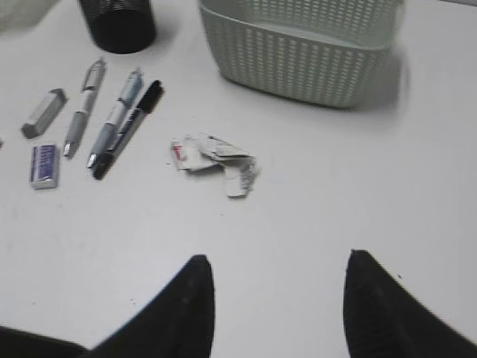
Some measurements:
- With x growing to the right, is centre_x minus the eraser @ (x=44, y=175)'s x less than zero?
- no
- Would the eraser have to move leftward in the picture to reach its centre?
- no
